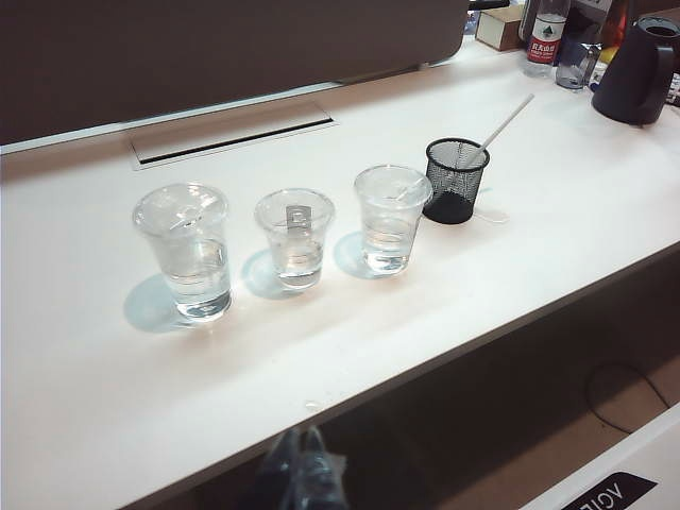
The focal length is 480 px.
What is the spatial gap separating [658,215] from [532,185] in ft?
0.636

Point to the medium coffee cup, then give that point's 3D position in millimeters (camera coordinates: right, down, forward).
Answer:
[390, 218], at (50, -46, 587)

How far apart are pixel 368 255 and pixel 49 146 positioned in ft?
2.104

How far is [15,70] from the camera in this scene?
772mm

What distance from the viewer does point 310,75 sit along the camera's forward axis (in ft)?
3.416

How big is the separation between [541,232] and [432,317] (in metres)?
0.254

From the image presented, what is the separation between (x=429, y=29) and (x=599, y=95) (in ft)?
1.309

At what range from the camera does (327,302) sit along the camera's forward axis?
2.012ft

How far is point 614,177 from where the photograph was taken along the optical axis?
0.847 metres

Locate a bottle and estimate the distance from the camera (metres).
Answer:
(544, 33), 1.098 metres

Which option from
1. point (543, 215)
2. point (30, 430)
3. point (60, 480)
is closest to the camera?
point (60, 480)

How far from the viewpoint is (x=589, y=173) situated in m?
0.857

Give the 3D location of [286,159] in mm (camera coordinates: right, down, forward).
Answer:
(-112, -172, 863)

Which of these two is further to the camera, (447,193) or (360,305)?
(447,193)

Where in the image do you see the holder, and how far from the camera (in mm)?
(456, 182), 688 mm

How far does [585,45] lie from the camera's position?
107.0cm

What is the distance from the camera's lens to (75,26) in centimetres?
77.3

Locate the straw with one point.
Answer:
(506, 123)

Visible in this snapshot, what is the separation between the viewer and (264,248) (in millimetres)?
687

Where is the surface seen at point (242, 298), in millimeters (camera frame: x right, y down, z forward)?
(-136, 54, 616)

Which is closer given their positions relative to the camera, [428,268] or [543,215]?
[428,268]

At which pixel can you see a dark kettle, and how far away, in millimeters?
(634, 69), 946 millimeters
